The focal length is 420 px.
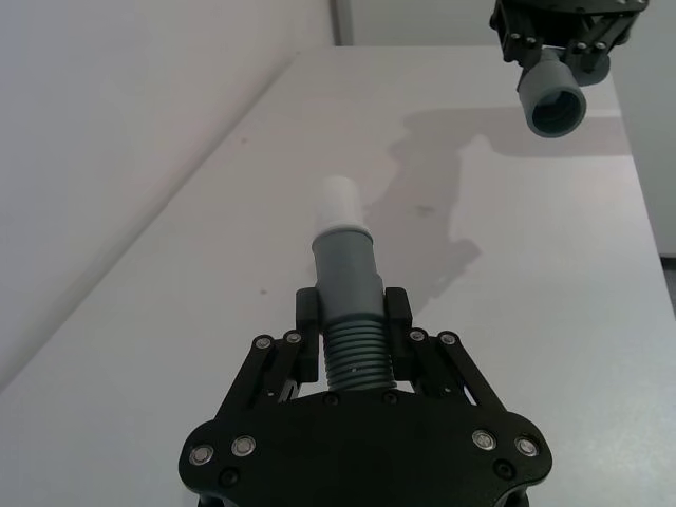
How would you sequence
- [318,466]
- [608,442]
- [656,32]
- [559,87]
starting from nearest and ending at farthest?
[318,466] < [559,87] < [608,442] < [656,32]

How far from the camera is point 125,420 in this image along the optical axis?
28.5 centimetres

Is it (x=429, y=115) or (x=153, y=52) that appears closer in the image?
(x=153, y=52)

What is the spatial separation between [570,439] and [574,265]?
159 mm

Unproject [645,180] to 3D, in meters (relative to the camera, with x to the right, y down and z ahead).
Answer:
(0.874, -0.213, 1.164)

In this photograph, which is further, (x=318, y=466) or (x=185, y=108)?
(x=185, y=108)

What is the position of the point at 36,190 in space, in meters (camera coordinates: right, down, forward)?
(-0.253, -0.054, 0.346)

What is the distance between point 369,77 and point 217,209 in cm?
37.2

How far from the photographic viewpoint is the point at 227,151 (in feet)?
1.87

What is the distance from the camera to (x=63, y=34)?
35.1cm

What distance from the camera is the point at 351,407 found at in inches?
4.17

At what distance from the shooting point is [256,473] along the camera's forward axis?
0.09 metres

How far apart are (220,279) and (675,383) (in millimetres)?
358

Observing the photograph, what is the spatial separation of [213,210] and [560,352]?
364mm

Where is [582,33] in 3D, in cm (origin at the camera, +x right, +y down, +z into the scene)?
(14.9, -13.5, 25.0)

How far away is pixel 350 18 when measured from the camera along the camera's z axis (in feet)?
3.01

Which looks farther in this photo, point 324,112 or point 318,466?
point 324,112

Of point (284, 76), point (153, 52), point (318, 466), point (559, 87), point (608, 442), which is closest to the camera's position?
point (318, 466)

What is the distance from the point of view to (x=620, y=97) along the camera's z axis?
1.02 m

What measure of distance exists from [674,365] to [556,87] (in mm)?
223

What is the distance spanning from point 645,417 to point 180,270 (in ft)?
1.25

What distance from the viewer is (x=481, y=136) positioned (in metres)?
0.52

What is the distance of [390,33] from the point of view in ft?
3.00
